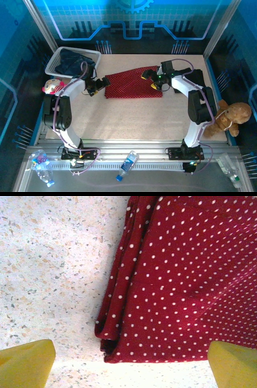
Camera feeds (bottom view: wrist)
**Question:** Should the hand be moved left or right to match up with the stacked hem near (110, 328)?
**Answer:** Left

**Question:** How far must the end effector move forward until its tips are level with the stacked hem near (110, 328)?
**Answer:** 4 centimeters

